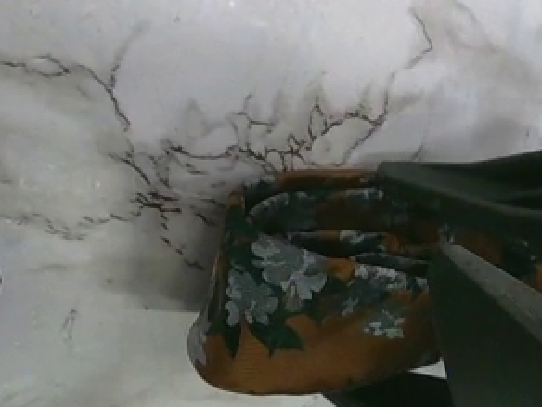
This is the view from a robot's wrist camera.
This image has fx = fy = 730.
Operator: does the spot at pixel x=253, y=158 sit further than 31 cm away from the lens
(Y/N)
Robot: N
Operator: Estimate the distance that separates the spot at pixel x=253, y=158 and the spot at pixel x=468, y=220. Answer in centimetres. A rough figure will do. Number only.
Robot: 6
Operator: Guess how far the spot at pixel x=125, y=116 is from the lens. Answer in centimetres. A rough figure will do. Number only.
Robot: 18
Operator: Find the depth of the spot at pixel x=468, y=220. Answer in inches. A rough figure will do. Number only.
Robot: 8
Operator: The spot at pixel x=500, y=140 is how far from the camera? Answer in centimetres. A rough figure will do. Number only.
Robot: 27
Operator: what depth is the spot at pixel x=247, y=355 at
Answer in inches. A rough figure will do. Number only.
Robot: 7
